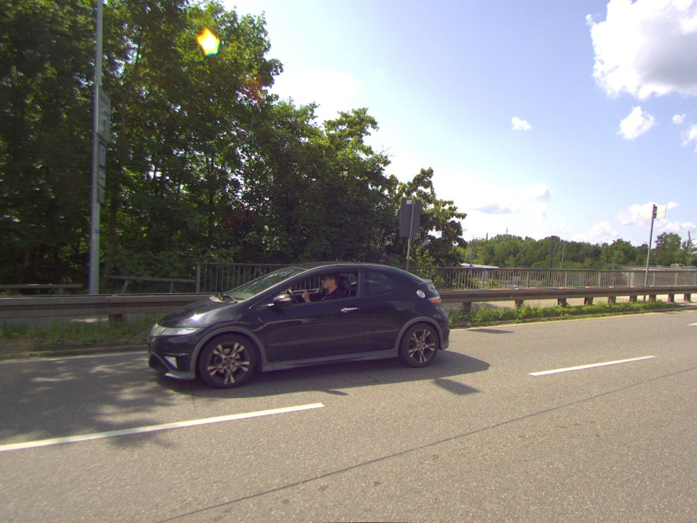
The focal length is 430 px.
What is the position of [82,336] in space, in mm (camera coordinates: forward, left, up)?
(7065, 4210, -1142)

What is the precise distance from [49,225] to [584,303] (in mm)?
15059

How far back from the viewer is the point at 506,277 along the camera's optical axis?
50.9ft

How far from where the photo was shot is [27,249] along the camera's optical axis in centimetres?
1242

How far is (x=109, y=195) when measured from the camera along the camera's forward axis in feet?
38.7

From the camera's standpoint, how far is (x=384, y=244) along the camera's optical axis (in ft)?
60.4

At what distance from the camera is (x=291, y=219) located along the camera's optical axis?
13.6 meters

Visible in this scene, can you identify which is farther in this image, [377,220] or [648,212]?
[648,212]

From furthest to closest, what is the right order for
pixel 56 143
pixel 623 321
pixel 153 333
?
pixel 56 143, pixel 623 321, pixel 153 333

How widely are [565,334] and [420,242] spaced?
37.8 feet

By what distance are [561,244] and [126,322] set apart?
4966 cm

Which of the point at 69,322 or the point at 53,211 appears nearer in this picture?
the point at 69,322

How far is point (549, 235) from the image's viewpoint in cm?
3291

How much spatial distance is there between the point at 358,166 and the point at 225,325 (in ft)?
28.9

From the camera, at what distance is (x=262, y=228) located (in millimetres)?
13114

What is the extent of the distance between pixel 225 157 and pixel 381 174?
4.94 metres

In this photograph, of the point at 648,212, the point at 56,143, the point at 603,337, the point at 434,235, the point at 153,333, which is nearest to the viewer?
the point at 153,333

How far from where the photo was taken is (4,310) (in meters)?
6.91

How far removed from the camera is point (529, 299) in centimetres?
1431

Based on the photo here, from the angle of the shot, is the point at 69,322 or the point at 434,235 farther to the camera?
the point at 434,235

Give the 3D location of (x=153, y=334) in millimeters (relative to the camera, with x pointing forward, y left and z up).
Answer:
(7378, 3261, -1182)

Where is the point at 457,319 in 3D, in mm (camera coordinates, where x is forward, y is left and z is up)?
(6366, -1643, -831)

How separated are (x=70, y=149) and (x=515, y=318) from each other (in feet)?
38.1
